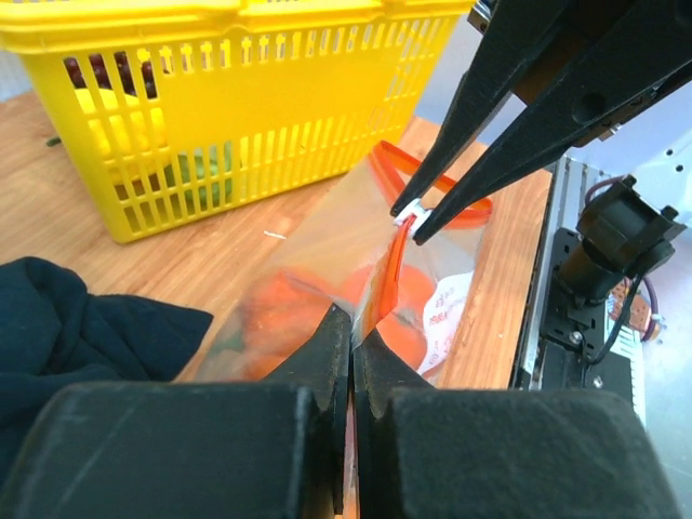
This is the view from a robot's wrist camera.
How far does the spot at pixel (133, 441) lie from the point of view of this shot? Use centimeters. I'd estimate 3.2 centimeters.
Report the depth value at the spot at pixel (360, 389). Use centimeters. 7.7 centimeters from the camera.
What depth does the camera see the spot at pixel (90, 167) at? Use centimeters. Roughly 33.6 centimeters.
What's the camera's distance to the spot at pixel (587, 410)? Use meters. Estimated at 0.033 meters.
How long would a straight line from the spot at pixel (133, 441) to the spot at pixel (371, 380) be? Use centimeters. I get 5.6 centimeters.
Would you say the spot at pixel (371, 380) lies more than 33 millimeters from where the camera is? yes
